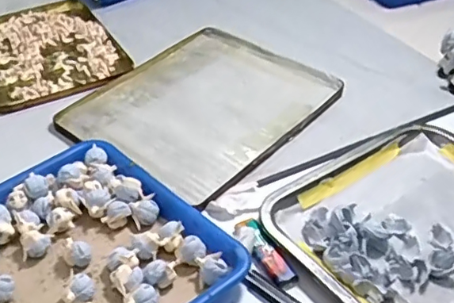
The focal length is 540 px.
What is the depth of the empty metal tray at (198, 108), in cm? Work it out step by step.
Edge pixels: (54, 126), (343, 80)
Actual size ≈ 36.0 cm
Apparent size = sqrt((343 - 54)^2 + (126 - 80)^2) = 293 px
Distance = focal length * actual size / apparent size = 540 * 36.0 / 293 = 66.3 cm
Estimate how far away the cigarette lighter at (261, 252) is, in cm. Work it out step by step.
Edge pixels: (239, 222), (291, 285)
Actual size ≈ 7.7 cm
Apparent size = sqrt((291 - 239)^2 + (285 - 222)^2) = 82 px
Distance = focal length * actual size / apparent size = 540 * 7.7 / 82 = 50.7 cm
